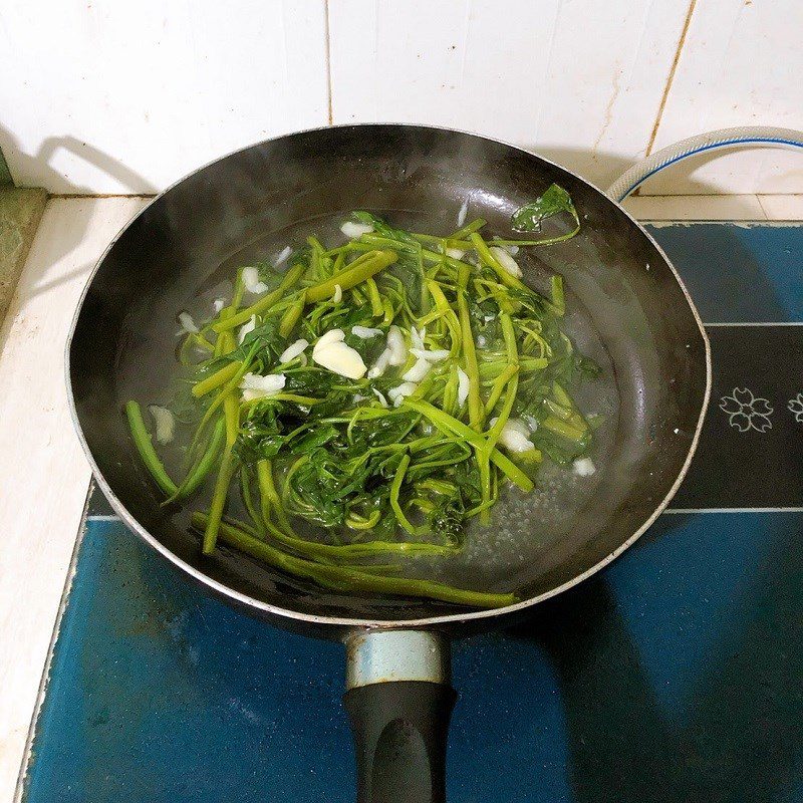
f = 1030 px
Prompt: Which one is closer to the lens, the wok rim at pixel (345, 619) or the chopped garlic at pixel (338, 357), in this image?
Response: the wok rim

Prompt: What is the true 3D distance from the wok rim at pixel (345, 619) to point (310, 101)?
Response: 31.6 cm

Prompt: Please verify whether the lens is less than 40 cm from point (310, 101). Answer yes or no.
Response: no

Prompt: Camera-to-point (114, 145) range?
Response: 59.8 cm

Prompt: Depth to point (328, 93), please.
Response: 57.1 cm

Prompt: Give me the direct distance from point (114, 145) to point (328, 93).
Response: 13.1 cm

